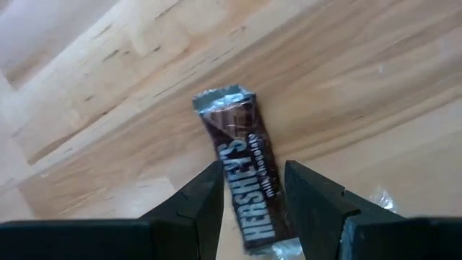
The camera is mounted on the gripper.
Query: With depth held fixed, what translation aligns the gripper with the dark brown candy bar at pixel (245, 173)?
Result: 6 mm left / 6 mm down
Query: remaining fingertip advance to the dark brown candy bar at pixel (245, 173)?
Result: about 8 mm
